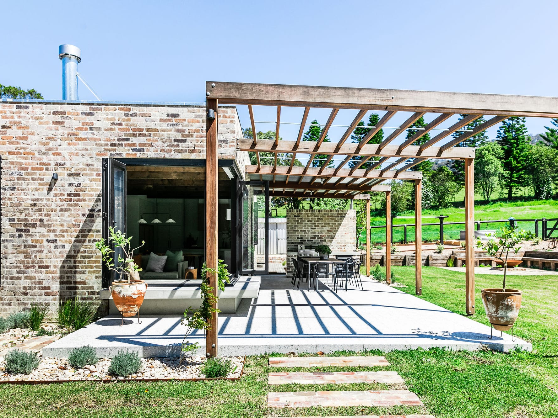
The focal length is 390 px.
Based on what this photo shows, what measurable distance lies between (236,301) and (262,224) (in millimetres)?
2761

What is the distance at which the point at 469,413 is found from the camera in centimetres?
300

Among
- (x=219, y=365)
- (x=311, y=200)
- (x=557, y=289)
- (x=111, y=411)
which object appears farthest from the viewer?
(x=311, y=200)

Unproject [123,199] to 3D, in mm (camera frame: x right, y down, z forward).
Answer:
(-2491, -152, 6411)

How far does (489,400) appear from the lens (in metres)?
3.22

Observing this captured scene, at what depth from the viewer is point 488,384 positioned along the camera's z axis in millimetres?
3510

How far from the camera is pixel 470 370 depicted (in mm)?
3850

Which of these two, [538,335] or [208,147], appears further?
[538,335]

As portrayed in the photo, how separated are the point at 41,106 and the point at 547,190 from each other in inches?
1583

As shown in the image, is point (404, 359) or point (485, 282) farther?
point (485, 282)

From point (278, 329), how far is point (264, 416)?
2221mm

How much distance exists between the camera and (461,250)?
49.2ft

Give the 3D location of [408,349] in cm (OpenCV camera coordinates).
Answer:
(148, 160, 445)

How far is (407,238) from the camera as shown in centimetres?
2396

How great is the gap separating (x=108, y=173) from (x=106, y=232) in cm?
87

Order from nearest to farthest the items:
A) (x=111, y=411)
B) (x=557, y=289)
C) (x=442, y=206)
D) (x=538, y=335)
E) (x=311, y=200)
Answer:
(x=111, y=411), (x=538, y=335), (x=557, y=289), (x=311, y=200), (x=442, y=206)

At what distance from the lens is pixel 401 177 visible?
347 inches

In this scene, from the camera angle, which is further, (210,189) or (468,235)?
(468,235)

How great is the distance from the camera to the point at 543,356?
4280 mm

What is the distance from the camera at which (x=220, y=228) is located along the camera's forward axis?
1194 cm

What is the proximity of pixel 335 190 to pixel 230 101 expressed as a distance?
8.12m

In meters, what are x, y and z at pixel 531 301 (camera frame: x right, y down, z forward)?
(5.06, 1.85, 7.74)

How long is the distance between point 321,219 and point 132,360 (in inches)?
395
